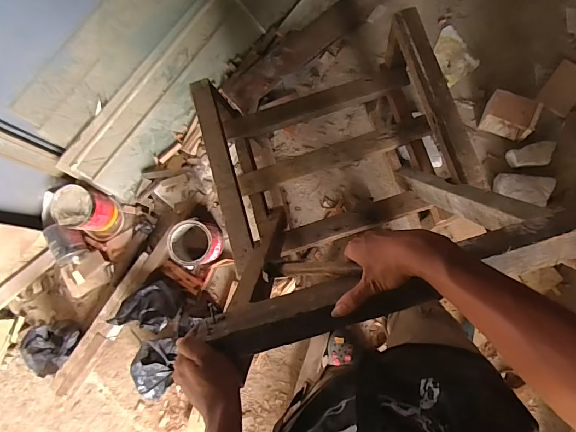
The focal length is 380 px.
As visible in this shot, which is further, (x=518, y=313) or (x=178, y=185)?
(x=178, y=185)

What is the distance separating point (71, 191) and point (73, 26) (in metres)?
0.543

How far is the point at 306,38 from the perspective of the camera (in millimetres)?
1482

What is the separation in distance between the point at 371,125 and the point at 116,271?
1.106m

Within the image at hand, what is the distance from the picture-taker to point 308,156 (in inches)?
40.80

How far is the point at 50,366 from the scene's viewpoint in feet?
4.374

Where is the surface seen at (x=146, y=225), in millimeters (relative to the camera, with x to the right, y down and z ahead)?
(-530, 34, 1484)

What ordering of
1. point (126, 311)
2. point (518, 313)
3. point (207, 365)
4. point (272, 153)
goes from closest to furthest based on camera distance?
point (518, 313), point (207, 365), point (126, 311), point (272, 153)

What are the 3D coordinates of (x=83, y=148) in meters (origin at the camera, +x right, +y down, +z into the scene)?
(-0.714, -0.239, 1.405)

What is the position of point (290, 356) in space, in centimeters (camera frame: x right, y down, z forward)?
(1.3, 49.0, 132.2)

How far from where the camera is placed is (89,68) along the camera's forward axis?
1.303 metres

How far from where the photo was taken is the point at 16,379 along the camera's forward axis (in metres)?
1.567

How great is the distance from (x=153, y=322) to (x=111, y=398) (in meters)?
0.415

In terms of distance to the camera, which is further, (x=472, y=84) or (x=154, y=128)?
(x=154, y=128)

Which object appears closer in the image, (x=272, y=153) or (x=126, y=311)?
(x=126, y=311)

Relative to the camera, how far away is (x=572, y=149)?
1247 mm

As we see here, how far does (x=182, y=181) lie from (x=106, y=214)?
0.300 metres

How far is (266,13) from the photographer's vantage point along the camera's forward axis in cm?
149.9

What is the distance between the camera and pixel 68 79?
1.277 metres

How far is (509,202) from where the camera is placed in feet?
1.974

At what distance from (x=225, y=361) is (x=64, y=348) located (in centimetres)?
117.0

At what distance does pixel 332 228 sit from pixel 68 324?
1.023 metres

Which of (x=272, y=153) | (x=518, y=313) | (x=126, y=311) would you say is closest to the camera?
(x=518, y=313)
